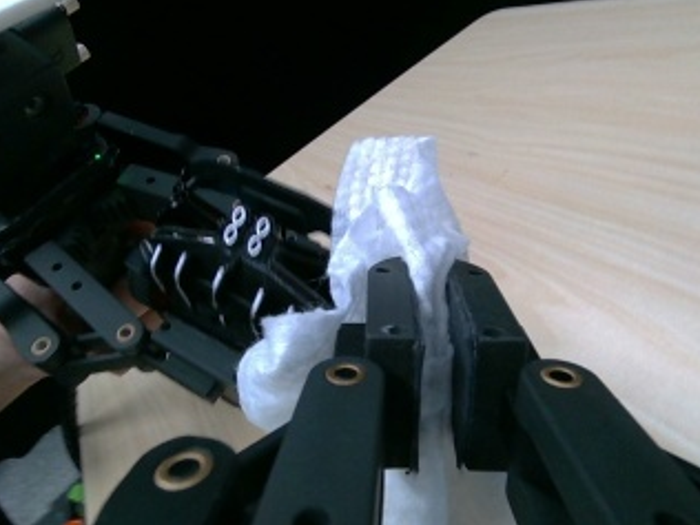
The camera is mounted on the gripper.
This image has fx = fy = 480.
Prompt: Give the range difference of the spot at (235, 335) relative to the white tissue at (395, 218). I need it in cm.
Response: 2.2 cm

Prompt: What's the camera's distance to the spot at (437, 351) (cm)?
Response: 9.2 cm

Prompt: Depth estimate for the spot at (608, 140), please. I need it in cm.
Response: 30.1 cm

